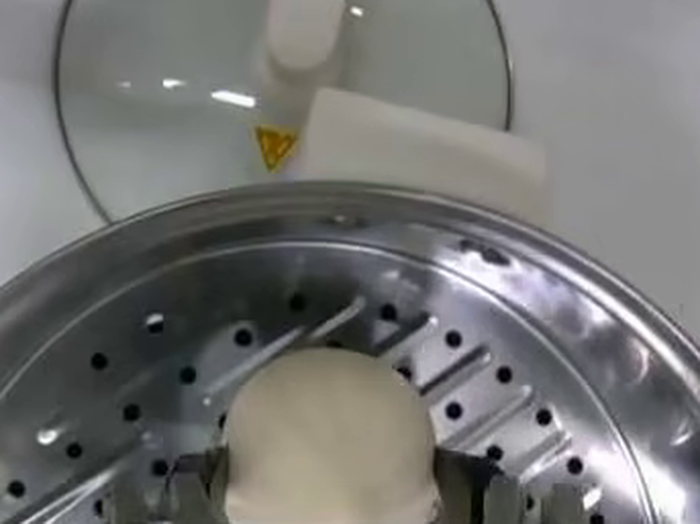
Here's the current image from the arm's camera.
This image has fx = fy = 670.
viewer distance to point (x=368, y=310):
25 centimetres
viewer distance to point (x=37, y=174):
40 centimetres
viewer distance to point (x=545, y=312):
23 centimetres
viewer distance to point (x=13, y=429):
22 centimetres
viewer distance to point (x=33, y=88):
41 centimetres
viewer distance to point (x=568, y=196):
44 centimetres
